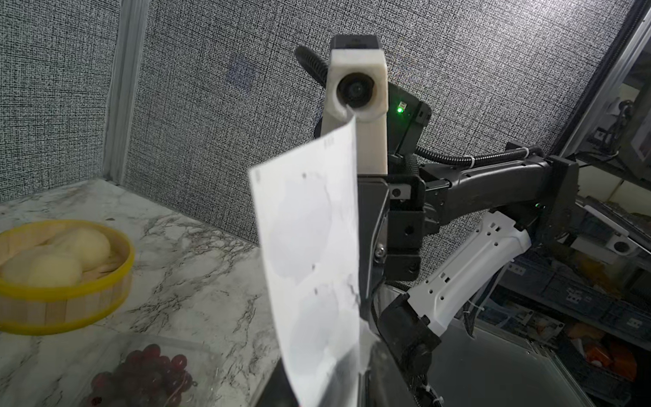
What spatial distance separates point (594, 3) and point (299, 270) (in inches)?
32.68

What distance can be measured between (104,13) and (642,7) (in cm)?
107.2

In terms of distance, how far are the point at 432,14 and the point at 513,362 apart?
77.6 cm

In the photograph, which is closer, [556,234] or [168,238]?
[556,234]

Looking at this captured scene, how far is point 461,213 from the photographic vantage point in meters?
0.347

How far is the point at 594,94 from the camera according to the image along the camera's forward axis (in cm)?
58.8

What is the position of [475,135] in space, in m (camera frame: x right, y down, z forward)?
(0.346, -0.147, 0.654)

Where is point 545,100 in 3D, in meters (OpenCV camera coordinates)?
(0.483, -0.213, 0.618)

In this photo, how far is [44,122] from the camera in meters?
0.566

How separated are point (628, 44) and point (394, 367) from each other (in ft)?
2.656

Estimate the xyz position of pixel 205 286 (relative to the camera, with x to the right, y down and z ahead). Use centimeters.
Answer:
(-22.0, 14.2, 54.0)

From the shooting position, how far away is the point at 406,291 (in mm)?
498

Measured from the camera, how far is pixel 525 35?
584mm

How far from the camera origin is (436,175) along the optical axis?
1.059 ft

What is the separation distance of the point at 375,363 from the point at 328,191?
4.9 centimetres

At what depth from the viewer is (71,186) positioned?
2.048ft

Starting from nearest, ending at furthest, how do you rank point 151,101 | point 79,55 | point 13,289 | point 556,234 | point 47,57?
point 13,289
point 556,234
point 47,57
point 79,55
point 151,101

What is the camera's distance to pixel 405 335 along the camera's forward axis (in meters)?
0.425

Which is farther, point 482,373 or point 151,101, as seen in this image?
point 151,101

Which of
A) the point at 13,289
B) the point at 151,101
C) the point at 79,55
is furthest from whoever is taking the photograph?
the point at 151,101

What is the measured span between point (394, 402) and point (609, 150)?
0.634 metres

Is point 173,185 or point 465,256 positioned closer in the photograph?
point 465,256

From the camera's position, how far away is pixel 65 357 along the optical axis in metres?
0.356
